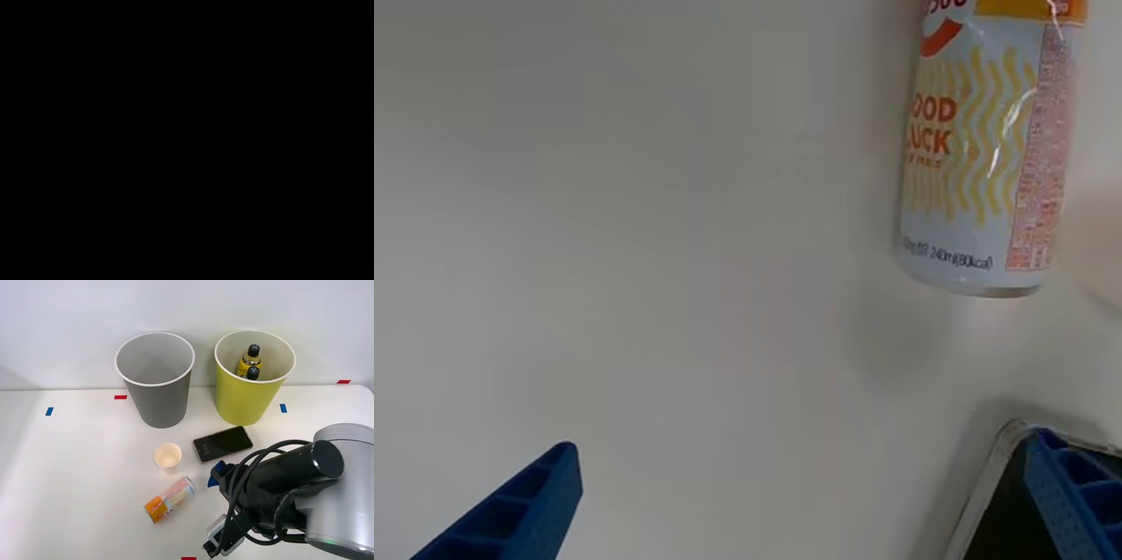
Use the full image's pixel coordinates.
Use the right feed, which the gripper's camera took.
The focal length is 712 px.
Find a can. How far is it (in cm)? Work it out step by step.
Location: (999, 78)
Edges: (914, 58), (1072, 83)
Size in pixels = √((1072 − 914)² + (83 − 58)²) = 160 px
True size ≈ 5.0 cm
Distance from the camera = focal length × true size ÷ size in pixels = 712 × 5.0 ÷ 160 = 22.2 cm
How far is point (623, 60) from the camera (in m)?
0.22
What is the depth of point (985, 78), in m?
0.21
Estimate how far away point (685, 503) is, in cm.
26.4
